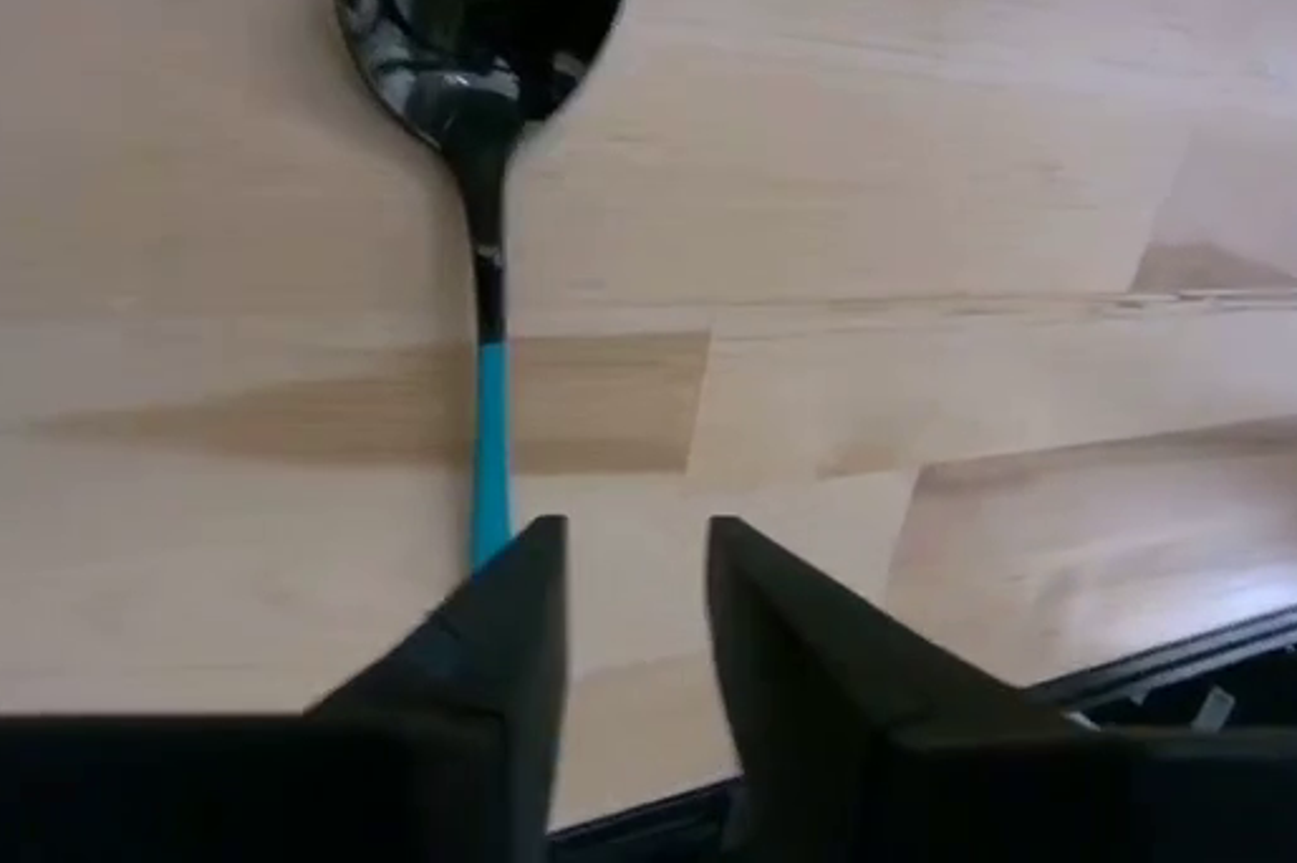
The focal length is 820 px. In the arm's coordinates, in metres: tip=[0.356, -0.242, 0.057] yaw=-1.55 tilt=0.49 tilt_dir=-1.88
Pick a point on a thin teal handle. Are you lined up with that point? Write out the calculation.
Thin teal handle: at (490, 510)
Going straight down, the gripper lands at: (495, 393)
Gap right in the image ≈ -0.003 m
Gap up in the image ≈ -0.026 m
Image right, in the arm's axes = (cos(yaw), sin(yaw)) = (cos(-1.55), sin(-1.55)) = (0.021, -1.000)
Image up, in the arm's axes = (-sin(yaw), cos(yaw)) = (1.000, 0.021)
Move = gap right × image right + gap up × image up = -0.003 × (0.021, -1.000) + (-0.026) × (1.000, 0.021) = (-0.026, 0.002) m
Goal = tip + move = (0.356, -0.242) + (-0.026, 0.002) = (0.330, -0.240) m
Length of the move = √((-0.026)² + 0.002²) = 0.026 m
Lined up (within 0.02 m)? 0.026 ≥ 0.02, so no
